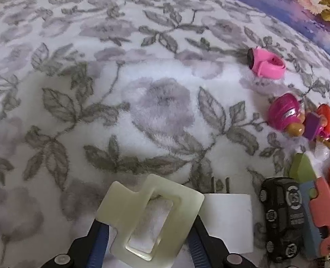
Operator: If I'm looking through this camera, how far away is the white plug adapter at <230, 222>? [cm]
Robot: 12.2 cm.
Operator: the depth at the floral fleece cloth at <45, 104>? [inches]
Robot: 6.9 in.
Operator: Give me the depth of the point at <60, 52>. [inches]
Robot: 8.5 in.
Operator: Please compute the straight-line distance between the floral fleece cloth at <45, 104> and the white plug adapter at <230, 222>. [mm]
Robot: 188 mm.
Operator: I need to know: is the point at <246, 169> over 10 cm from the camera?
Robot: Yep.
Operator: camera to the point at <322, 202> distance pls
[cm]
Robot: 13.7 cm.
